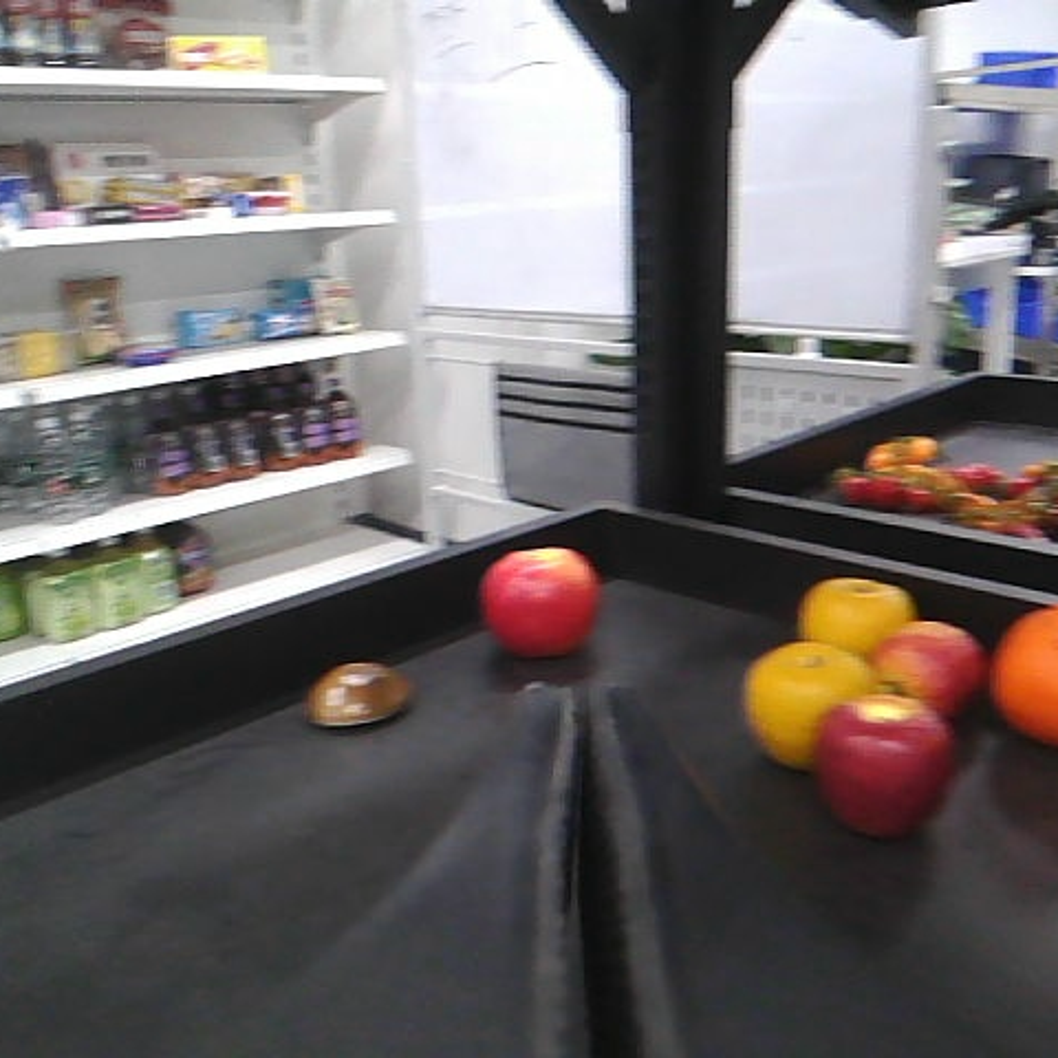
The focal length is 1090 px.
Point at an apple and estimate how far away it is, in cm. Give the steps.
Location: (884, 750)
Endpoints: (860, 832), (906, 696)
Size in the image = √((906 - 860)² + (832 - 696)²) = 144 px
Physical size ≈ 8.3 cm
Distance from the camera = focal length × physical size / size in the image = 1090 × 8.3 / 144 = 62.8 cm
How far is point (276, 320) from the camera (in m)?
2.736
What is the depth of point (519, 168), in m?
2.095
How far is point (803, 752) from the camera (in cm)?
67.6
